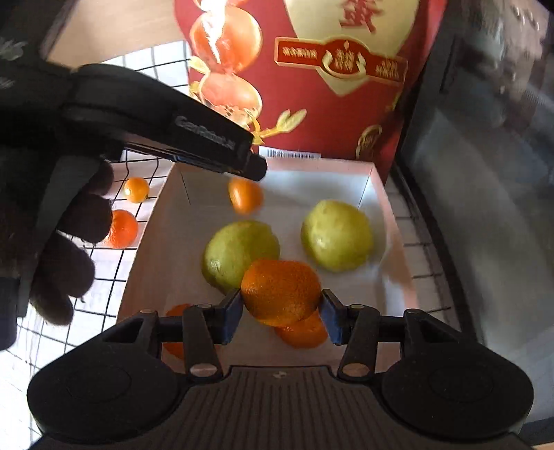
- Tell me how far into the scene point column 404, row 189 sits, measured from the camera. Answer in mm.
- 294 millimetres
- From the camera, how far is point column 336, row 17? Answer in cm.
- 15.3 centimetres
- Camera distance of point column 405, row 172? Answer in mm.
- 291 millimetres
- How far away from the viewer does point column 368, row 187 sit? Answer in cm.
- 24.0 centimetres
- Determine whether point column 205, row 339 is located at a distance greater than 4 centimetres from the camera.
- yes
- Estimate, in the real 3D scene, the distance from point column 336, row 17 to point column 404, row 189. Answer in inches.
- 8.5 inches
